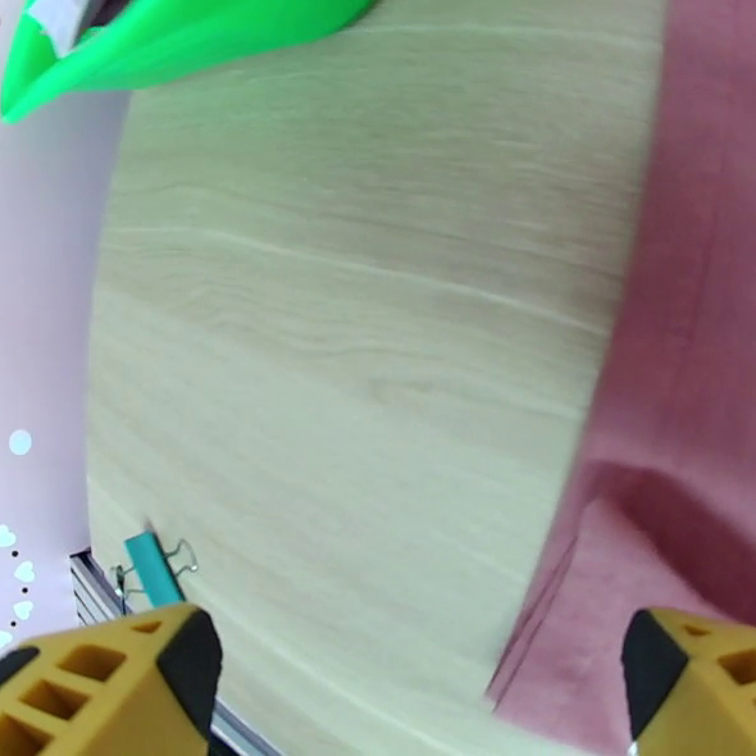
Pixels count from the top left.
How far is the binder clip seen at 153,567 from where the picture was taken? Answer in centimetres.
27.2 centimeters.
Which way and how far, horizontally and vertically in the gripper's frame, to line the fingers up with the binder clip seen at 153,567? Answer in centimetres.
Left by 15.7 centimeters, then down by 14.0 centimeters.
